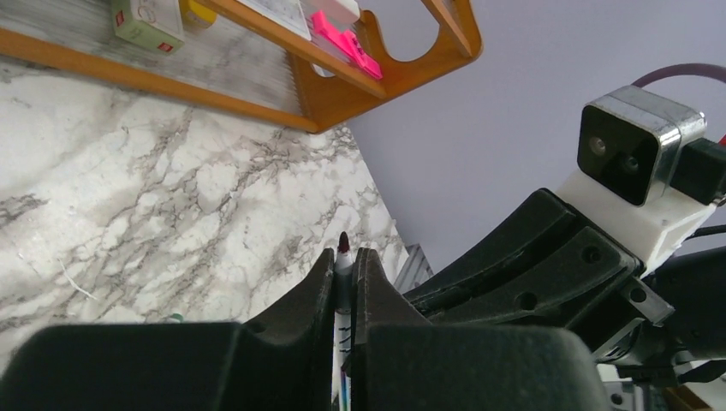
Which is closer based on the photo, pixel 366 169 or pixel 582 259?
pixel 582 259

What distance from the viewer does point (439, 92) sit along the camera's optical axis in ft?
2.38

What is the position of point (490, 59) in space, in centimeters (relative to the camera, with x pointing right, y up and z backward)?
(22.5, 27.4, -67.1)

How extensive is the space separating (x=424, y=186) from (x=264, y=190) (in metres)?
0.41

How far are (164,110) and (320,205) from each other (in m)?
0.27

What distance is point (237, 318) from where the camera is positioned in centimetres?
41.6

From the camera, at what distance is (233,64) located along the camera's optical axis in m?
0.52

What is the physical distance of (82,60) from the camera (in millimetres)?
324

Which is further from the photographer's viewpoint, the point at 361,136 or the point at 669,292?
the point at 361,136

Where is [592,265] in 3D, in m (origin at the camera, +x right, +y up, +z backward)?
(0.094, -0.023, -0.152)

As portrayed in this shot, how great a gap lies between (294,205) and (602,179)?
436 millimetres

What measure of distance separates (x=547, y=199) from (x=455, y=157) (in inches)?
23.85

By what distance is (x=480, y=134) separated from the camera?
2.398 ft

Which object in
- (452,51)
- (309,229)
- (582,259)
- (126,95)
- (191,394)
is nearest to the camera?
(191,394)

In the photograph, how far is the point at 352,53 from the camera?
485 millimetres

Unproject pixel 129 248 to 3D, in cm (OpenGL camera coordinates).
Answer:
(-21.7, -3.5, -33.8)

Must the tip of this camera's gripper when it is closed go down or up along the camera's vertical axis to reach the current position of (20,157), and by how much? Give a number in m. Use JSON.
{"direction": "up", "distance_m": 0.059}

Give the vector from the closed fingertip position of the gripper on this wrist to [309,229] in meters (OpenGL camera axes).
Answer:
(-0.080, -0.012, -0.419)

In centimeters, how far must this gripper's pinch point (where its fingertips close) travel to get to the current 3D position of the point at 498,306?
6.9

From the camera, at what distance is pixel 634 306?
0.15 meters

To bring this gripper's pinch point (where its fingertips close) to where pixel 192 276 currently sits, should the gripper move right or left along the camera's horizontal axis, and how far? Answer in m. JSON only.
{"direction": "left", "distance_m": 0.173}

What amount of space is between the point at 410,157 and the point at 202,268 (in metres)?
0.52

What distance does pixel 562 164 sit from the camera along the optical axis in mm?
699

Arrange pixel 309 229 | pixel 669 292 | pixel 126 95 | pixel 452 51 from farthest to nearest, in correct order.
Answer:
1. pixel 309 229
2. pixel 452 51
3. pixel 126 95
4. pixel 669 292

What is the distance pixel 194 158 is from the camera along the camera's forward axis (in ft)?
1.40

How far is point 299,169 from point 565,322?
0.49 metres

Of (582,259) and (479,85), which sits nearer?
(582,259)
